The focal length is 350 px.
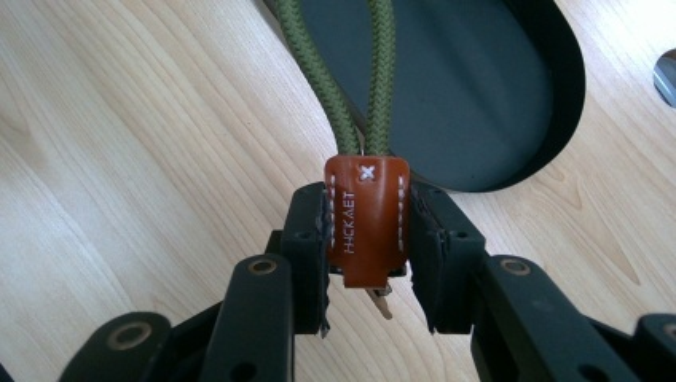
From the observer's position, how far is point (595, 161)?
262 millimetres

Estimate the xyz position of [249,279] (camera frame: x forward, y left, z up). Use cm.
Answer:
(6.6, 1.7, -1.7)

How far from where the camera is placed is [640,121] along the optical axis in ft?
0.873

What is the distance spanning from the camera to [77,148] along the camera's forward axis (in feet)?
0.775

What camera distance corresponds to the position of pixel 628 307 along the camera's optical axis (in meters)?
0.257

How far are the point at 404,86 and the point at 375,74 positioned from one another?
16.7cm

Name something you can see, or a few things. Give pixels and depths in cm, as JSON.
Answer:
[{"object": "black oval tray", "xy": [480, 96], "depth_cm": 25.6}]

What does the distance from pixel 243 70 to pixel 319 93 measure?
0.566 ft

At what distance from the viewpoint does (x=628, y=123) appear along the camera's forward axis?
0.871ft

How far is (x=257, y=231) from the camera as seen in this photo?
24.1cm

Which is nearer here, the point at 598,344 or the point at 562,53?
the point at 598,344

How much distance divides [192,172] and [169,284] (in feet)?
0.255

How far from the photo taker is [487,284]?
0.069 metres

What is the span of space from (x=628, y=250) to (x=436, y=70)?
0.654ft

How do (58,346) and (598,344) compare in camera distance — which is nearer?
(598,344)

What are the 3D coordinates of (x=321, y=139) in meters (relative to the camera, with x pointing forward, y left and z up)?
(0.248, 0.012, 0.037)

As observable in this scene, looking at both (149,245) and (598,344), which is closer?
(598,344)

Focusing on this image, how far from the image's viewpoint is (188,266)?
23.7cm
